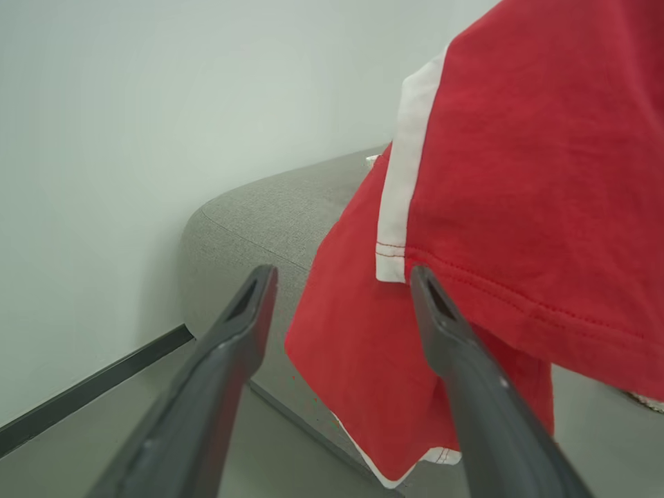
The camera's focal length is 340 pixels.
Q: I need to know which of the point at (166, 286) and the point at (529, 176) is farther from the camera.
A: The point at (166, 286) is farther.
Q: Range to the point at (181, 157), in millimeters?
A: The point at (181, 157) sits about 550 mm away.
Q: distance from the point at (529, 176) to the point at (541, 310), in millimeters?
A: Roughly 57 mm in a straight line.
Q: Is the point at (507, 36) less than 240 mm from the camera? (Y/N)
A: Y
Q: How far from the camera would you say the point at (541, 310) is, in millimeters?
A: Estimated at 128 mm.
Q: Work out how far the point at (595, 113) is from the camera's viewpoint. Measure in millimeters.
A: Roughly 129 mm from the viewpoint.
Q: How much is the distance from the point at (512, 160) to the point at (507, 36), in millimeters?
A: The distance is about 53 mm.
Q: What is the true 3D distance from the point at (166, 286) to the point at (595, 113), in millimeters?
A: Best guess: 657 mm.
